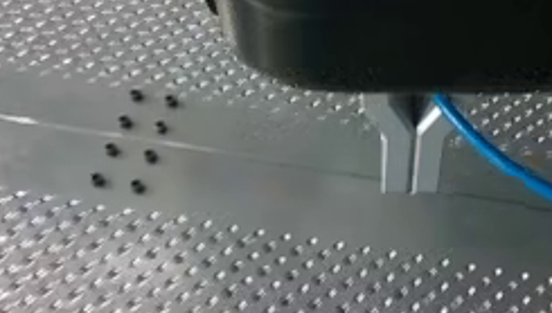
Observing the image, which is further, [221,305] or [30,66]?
[30,66]

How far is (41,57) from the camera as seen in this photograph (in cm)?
62.8

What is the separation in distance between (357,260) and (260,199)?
0.090 m

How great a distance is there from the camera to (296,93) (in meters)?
0.605

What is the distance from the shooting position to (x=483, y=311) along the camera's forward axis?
47.6cm

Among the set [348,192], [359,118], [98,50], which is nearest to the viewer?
[348,192]

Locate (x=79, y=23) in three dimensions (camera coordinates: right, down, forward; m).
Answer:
(-0.178, -0.122, 0.655)

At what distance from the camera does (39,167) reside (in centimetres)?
55.3

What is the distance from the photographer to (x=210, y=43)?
25.29 inches

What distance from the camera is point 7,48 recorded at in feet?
2.080

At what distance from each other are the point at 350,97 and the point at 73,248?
257mm

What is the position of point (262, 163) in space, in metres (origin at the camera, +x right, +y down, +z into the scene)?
(-0.011, 0.005, 0.557)

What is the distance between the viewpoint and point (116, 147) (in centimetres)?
56.5

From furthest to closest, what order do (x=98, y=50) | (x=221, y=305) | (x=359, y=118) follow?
(x=98, y=50), (x=359, y=118), (x=221, y=305)

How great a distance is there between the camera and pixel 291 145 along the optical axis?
568mm

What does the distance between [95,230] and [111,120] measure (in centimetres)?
10.5

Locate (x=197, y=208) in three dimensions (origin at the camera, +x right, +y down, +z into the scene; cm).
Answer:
(-5.9, 3.9, 53.0)

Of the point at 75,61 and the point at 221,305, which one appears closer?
the point at 221,305

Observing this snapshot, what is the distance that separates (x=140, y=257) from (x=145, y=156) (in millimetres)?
90

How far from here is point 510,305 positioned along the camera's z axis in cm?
47.8

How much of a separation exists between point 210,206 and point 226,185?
2.2 cm

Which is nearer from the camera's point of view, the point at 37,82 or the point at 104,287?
the point at 104,287

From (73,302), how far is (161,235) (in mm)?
73
